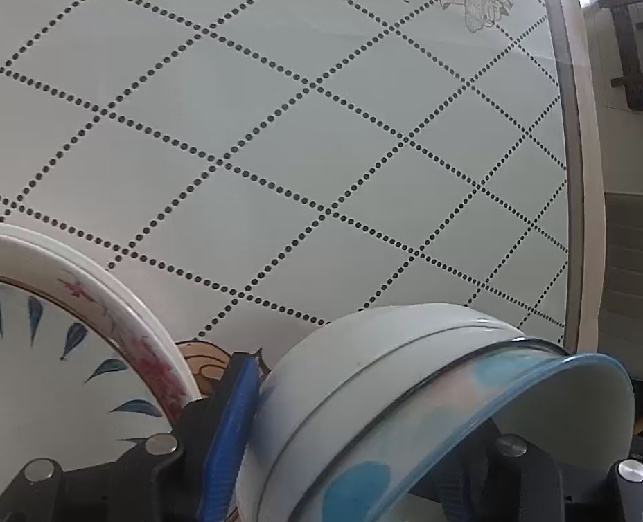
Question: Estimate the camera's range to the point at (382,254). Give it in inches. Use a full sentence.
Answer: Looking through the camera, the point at (382,254) is about 9.4 inches away.

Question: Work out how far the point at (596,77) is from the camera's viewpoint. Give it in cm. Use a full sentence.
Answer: Measured from the camera, the point at (596,77) is 130.9 centimeters away.

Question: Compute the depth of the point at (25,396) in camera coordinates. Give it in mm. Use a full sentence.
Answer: The camera is separated from the point at (25,396) by 158 millimeters.

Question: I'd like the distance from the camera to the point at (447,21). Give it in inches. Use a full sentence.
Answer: The distance from the camera to the point at (447,21) is 8.9 inches.

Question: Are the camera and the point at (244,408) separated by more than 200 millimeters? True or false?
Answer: False

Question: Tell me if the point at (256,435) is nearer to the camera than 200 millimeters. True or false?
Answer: True

